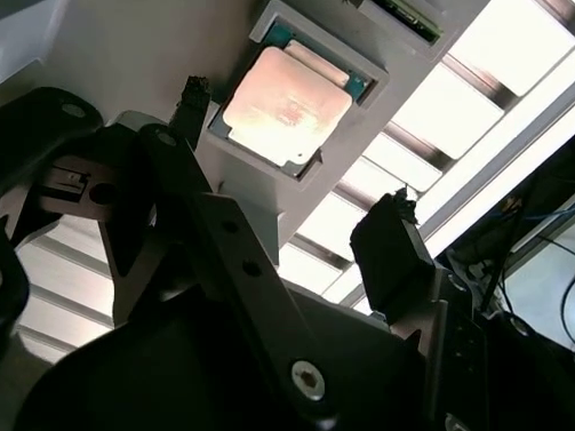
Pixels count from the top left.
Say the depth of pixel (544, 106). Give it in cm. 21.4
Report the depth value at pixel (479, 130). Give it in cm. 21.9
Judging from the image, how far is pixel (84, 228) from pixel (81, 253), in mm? 19
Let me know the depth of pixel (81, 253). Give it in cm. 25.3
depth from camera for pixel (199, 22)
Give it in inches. 6.9
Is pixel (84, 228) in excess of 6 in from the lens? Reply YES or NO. YES
